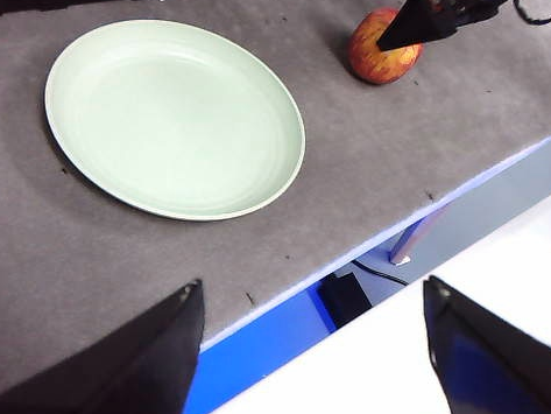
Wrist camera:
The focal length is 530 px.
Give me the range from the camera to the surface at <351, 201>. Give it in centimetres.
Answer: 46.4
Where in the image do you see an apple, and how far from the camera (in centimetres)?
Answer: <382, 48>, 51.8 centimeters
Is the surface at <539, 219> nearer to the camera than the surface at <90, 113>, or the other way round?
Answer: surface at <90, 113>
